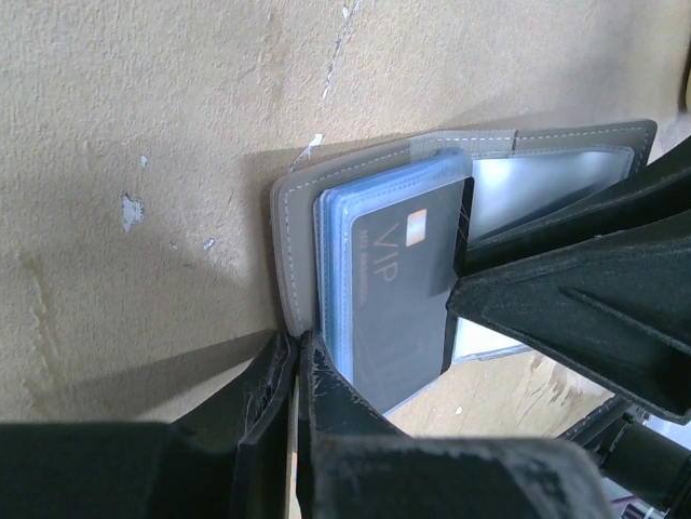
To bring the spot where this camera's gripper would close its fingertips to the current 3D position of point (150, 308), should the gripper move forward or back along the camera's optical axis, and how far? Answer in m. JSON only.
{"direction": "back", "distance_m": 0.028}

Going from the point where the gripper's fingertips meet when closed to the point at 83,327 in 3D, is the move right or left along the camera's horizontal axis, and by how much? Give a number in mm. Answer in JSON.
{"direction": "left", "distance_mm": 49}

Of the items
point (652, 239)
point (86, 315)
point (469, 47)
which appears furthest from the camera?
point (469, 47)

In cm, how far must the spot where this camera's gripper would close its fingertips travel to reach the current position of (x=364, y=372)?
2.8

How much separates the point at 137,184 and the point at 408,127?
90 millimetres

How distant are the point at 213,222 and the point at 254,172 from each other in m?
0.017

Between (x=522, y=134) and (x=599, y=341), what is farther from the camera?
(x=522, y=134)

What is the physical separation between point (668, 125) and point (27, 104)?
1.150 ft

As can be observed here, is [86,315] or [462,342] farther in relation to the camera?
[462,342]

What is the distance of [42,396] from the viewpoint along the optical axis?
0.357ft

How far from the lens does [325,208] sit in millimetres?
133

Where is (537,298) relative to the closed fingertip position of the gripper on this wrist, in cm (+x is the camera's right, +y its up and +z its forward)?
(7.7, 1.4, 0.6)

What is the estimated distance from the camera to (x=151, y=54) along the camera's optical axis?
9.9 centimetres

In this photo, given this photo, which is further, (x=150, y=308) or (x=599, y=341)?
(x=599, y=341)

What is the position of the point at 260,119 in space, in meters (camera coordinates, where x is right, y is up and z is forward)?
(-0.023, 0.037, 0.121)

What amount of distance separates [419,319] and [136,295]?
3.84 inches

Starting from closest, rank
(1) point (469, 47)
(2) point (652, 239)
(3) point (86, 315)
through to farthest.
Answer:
(3) point (86, 315), (2) point (652, 239), (1) point (469, 47)

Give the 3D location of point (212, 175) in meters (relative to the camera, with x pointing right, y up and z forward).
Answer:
(-0.035, 0.022, 0.118)

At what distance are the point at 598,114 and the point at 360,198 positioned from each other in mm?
172

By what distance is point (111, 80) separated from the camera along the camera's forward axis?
96mm

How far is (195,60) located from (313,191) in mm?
46

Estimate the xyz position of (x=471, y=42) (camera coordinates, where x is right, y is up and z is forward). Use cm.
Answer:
(4.3, 7.5, 16.2)

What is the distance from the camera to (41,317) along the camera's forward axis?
0.337 ft

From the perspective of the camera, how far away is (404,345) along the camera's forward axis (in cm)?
16.9

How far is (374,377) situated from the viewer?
16.5 cm

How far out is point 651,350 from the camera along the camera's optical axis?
0.491 feet

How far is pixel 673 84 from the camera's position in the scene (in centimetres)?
28.7
